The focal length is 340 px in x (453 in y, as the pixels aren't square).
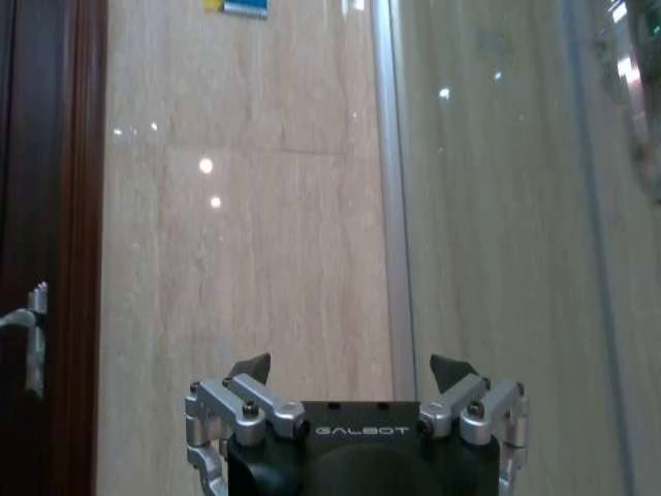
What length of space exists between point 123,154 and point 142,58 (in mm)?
136

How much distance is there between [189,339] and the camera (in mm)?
560

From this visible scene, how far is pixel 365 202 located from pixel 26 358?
24.56 inches

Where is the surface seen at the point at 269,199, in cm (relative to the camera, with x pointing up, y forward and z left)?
(7.6, 62.6, 12.7)

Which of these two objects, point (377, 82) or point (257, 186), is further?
point (377, 82)

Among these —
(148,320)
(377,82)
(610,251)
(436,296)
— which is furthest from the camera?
(377,82)

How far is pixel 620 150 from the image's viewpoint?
30.5 centimetres

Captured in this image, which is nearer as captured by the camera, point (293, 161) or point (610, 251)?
point (610, 251)

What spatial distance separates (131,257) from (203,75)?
0.274m

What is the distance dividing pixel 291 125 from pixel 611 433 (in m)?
0.574

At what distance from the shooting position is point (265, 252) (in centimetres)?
61.3

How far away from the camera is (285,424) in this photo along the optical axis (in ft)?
0.415

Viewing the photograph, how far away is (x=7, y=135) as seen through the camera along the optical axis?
0.595 meters

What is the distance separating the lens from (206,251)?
0.583 m

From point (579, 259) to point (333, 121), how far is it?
1.543 ft

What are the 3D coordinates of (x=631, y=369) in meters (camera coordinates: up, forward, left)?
(-0.076, 0.302, -0.260)

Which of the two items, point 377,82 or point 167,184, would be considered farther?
point 377,82

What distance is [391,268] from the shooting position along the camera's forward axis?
26.28 inches

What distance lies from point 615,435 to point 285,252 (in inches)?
19.11

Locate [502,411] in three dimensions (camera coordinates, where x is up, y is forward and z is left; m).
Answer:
(-0.049, 0.141, -0.068)

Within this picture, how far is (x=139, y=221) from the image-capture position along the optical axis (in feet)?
1.825

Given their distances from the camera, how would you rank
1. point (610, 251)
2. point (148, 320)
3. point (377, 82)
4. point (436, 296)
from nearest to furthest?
point (610, 251) → point (148, 320) → point (436, 296) → point (377, 82)

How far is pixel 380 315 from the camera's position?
2.186ft
